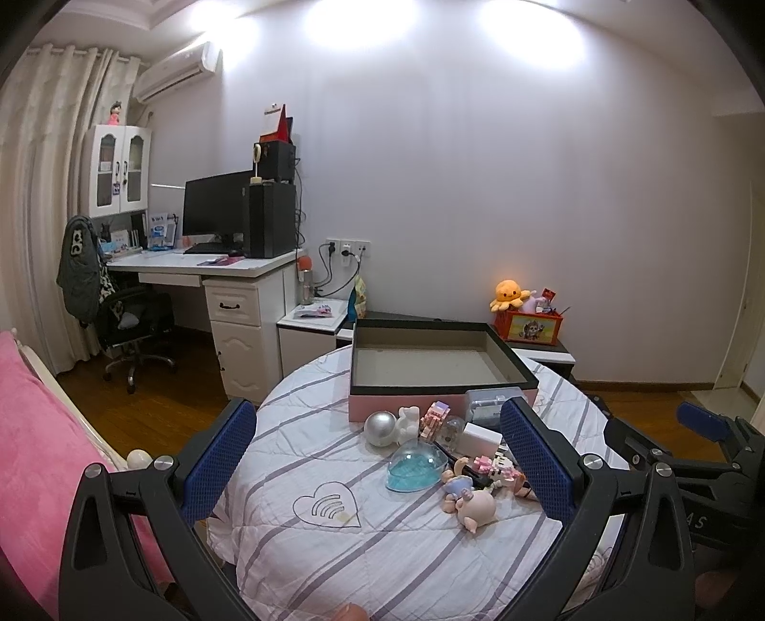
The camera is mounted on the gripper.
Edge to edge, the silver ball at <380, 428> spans 3.7 centimeters.
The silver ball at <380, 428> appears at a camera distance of 33.4 centimeters.
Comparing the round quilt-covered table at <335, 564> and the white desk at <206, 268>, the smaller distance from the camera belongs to the round quilt-covered table.
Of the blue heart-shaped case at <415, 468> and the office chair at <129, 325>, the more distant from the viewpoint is the office chair.
